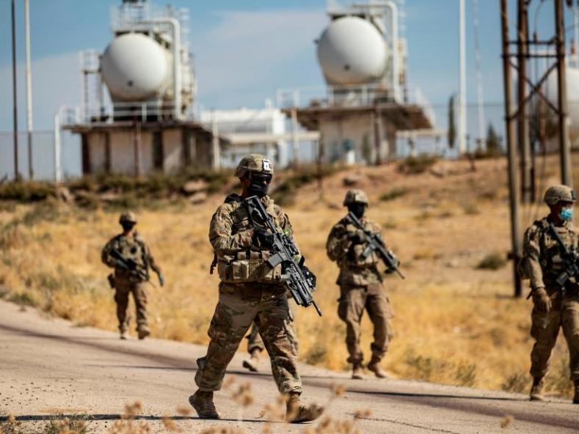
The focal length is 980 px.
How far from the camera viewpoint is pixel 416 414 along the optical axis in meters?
8.72

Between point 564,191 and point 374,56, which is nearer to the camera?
point 564,191

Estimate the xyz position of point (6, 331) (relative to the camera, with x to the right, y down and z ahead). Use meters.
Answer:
(-4.37, 1.77, 15.09)

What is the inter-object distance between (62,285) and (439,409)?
1257cm

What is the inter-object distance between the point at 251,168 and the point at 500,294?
16.6m

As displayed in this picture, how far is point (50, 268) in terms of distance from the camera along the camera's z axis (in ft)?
74.1

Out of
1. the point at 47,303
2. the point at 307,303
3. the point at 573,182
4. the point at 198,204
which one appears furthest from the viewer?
the point at 198,204

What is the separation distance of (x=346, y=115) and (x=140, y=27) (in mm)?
11711

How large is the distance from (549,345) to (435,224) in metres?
21.9

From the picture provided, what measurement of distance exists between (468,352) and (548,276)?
330 inches

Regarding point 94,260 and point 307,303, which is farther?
point 94,260

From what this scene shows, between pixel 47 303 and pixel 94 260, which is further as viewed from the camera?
pixel 94 260

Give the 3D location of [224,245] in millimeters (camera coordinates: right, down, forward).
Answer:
(-455, 204, 6927)

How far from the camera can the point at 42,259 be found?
23.8 m

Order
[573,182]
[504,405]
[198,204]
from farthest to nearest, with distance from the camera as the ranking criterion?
1. [198,204]
2. [573,182]
3. [504,405]

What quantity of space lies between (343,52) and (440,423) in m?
40.6

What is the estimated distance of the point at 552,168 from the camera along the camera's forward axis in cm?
3667

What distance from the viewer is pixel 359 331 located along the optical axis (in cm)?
1157

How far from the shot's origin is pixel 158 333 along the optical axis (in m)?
16.4

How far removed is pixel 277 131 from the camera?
5422cm

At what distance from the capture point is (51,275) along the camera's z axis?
70.8 feet

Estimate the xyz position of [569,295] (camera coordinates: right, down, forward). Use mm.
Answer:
(2730, 771, 9676)

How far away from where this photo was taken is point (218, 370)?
722 cm
